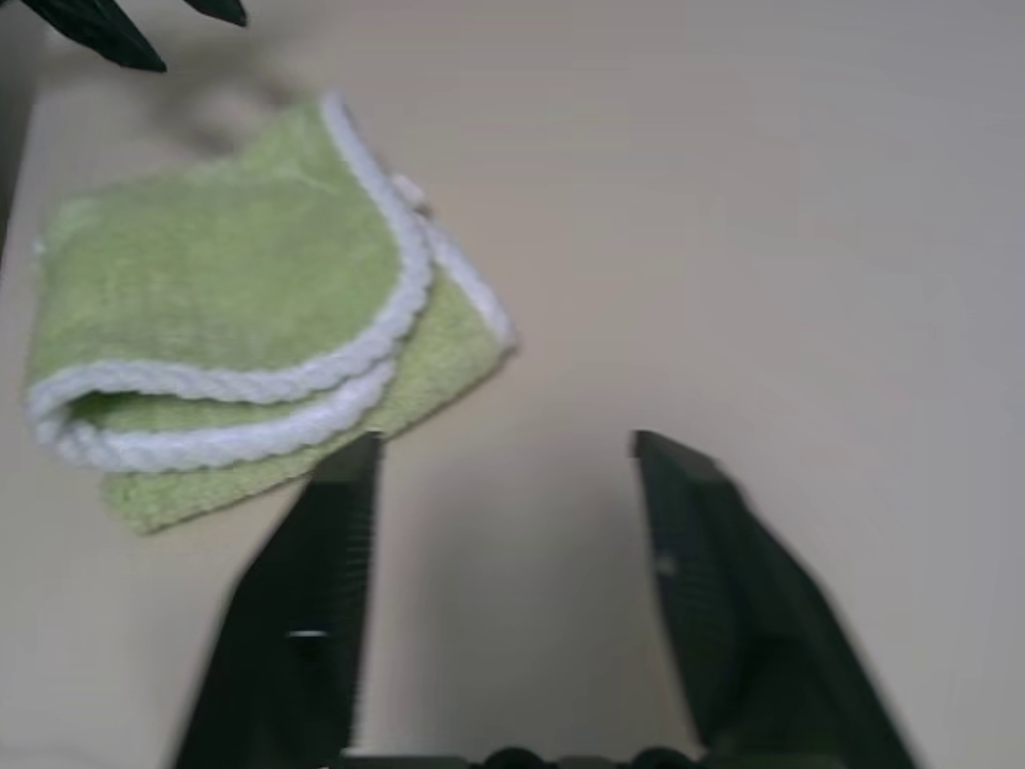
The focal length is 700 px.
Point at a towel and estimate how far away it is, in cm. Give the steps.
Position in the image: (257, 308)
Edges: (25, 407), (439, 230)
Size in pixels = sqrt((439 - 25)^2 + (407 - 230)^2) = 450 px
True size: about 13.1 cm
Depth = focal length * true size / size in pixels = 700 * 13.1 / 450 = 20.4 cm
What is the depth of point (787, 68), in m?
0.298
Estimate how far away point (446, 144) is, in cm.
30.0
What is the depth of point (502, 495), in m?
0.196
